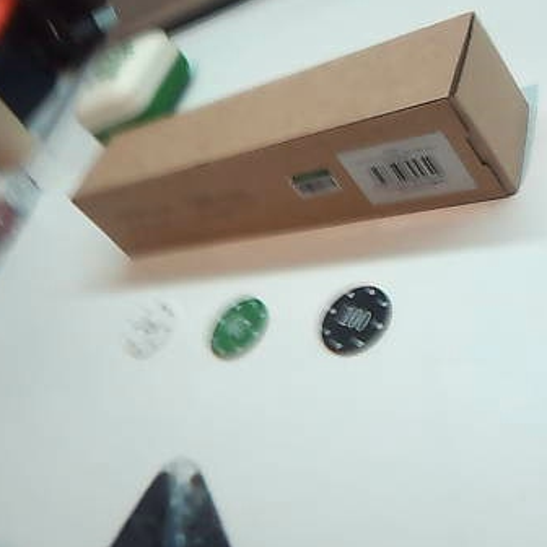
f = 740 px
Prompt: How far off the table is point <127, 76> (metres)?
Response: 0.054 m

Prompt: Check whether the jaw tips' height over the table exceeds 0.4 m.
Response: nope

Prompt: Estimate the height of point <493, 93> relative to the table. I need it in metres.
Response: 0.036 m

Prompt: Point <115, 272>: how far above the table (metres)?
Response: 0.000 m

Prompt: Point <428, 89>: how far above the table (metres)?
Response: 0.066 m

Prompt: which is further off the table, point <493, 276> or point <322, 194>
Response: point <322, 194>

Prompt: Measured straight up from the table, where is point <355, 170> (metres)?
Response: 0.036 m

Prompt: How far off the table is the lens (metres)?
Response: 0.250 m

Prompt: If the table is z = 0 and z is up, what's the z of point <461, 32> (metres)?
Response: 0.066 m

